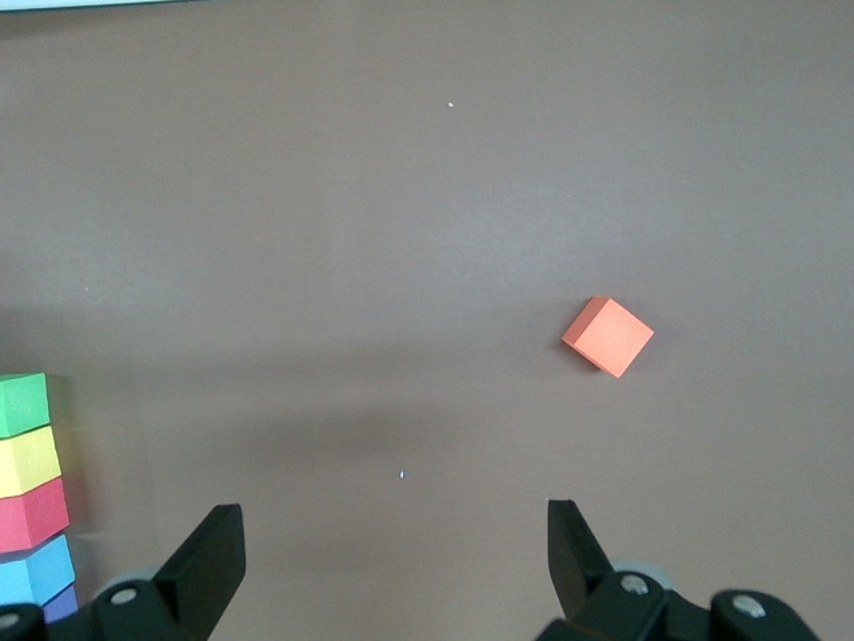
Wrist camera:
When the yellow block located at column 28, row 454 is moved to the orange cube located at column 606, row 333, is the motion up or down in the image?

Up.

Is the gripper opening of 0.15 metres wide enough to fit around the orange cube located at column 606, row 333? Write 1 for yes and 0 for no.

1

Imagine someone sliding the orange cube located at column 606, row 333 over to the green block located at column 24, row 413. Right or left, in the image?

Left.

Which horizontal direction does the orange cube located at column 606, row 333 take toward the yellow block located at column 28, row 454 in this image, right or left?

Left.

